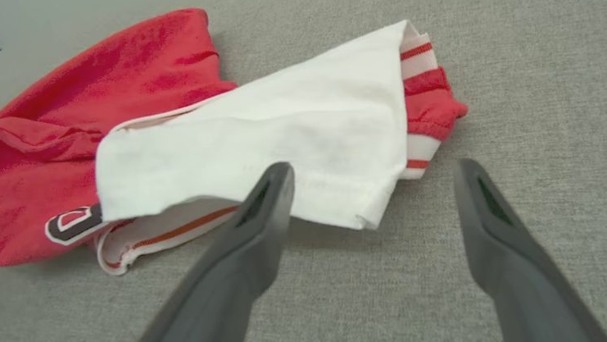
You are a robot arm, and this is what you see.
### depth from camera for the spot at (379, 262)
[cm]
16.2 cm

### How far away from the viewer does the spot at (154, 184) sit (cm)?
16.5 cm

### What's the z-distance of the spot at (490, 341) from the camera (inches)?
5.2 in

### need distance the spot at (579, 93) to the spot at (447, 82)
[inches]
2.3 in

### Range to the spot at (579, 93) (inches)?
6.5 in

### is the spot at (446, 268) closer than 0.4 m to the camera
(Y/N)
Y

